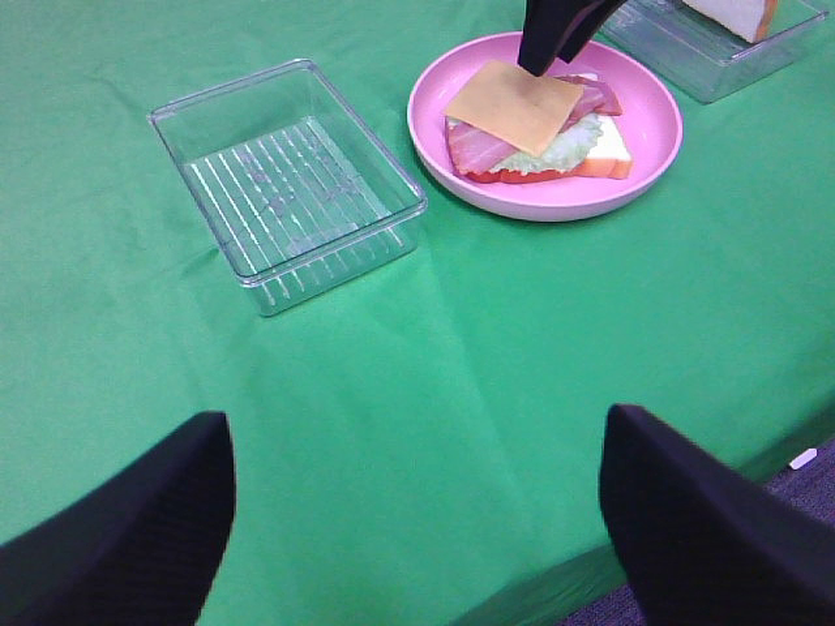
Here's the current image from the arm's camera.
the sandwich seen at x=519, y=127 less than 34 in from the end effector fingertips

yes

